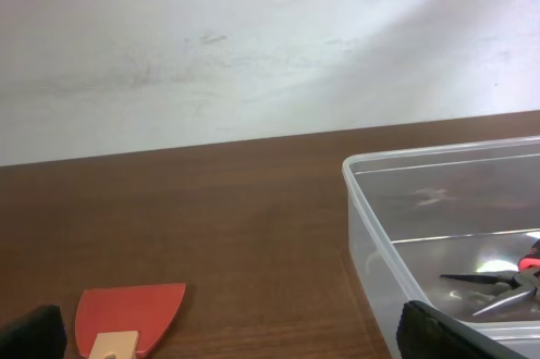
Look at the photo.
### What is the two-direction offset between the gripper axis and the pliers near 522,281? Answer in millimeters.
right by 231mm, down by 112mm

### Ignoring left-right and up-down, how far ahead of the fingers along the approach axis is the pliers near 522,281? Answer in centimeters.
~15.2cm

